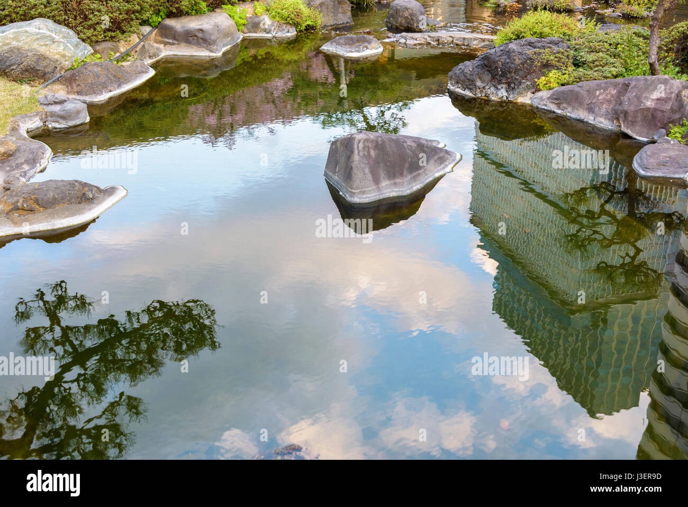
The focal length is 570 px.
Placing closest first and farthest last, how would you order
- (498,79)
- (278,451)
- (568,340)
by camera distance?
(278,451) < (568,340) < (498,79)

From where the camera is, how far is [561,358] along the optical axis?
877cm

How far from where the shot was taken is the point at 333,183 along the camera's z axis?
13641 millimetres

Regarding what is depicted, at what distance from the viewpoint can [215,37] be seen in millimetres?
25406

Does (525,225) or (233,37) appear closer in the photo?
(525,225)

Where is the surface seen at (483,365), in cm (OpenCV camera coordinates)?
(208, 166, 852)

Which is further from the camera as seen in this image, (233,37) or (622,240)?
(233,37)

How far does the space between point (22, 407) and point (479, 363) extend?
21.3ft

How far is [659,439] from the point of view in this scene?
7449 mm

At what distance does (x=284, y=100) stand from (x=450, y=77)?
239 inches

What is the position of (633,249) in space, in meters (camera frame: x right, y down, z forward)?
(5.84, -0.07, 11.59)

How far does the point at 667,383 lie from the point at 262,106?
15006 millimetres

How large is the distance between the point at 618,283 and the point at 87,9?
68.7 feet

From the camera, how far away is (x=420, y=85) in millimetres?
21422

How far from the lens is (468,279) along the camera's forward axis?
10.4 m

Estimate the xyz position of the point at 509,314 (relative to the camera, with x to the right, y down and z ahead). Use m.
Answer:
(2.74, 1.02, 9.52)

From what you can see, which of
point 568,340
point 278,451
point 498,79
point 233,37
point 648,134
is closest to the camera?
point 278,451

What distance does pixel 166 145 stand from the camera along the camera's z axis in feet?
53.3

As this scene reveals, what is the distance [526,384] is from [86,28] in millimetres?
21100

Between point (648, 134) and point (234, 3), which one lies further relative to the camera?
point (234, 3)

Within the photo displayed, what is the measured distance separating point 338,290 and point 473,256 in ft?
9.25

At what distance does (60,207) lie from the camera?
12.2m
